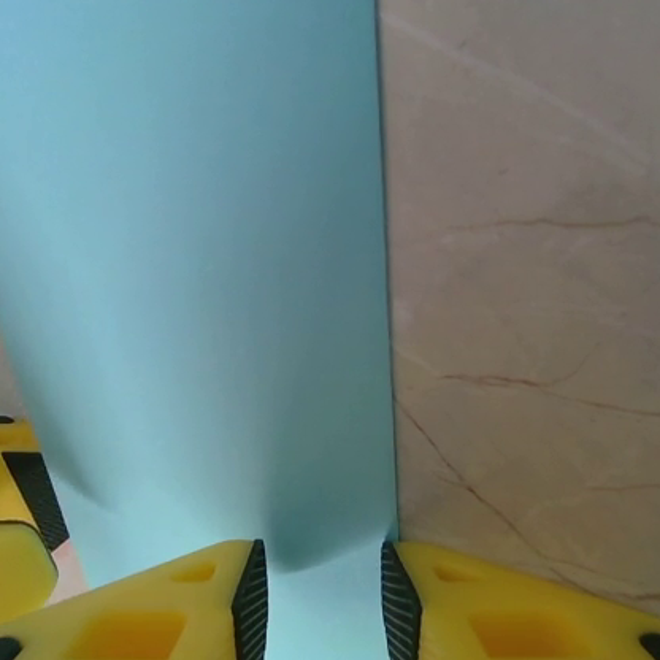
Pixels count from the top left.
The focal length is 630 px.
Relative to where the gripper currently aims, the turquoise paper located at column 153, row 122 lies 0.022m to the left and 0.062m up.
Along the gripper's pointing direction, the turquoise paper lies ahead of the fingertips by 0.012m.
